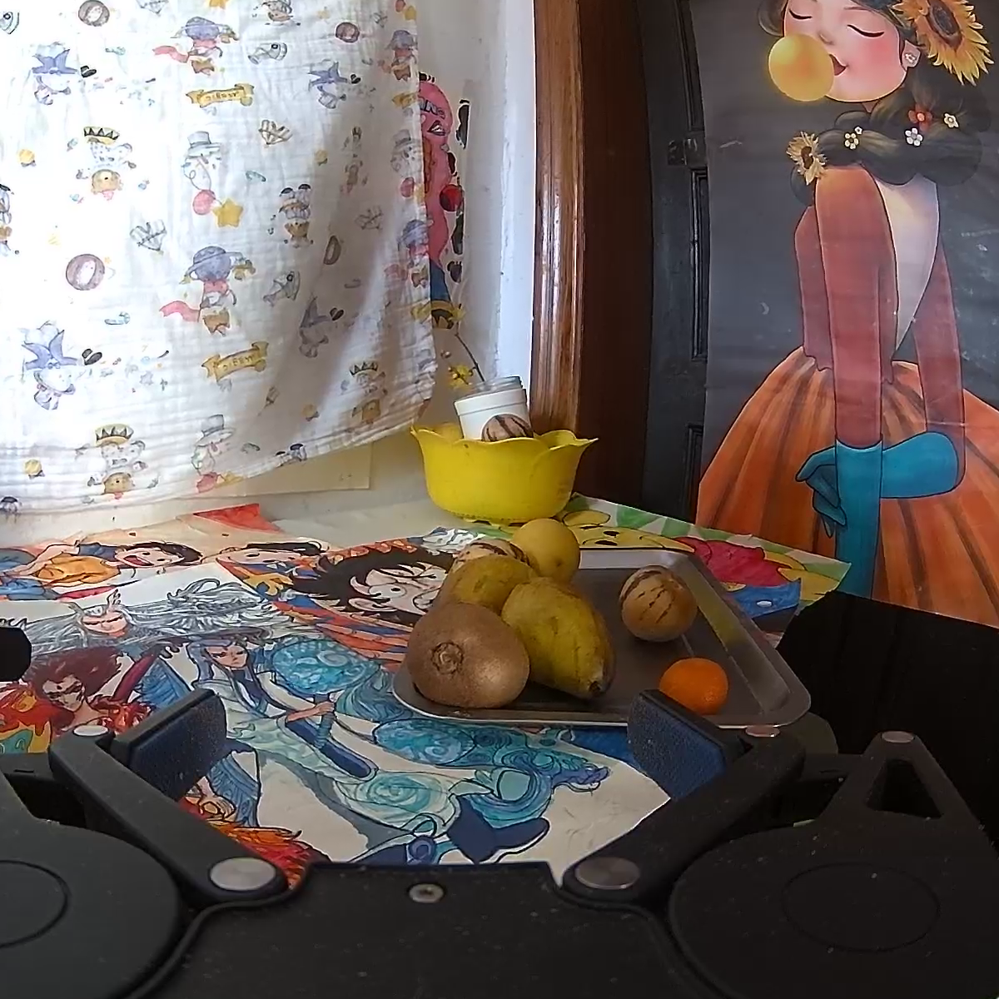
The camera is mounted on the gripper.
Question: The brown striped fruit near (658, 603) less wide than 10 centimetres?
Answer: Yes.

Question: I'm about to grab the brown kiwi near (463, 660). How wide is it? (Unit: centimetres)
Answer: 5.5 centimetres.

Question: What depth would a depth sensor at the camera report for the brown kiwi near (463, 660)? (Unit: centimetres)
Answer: 26.4 centimetres.

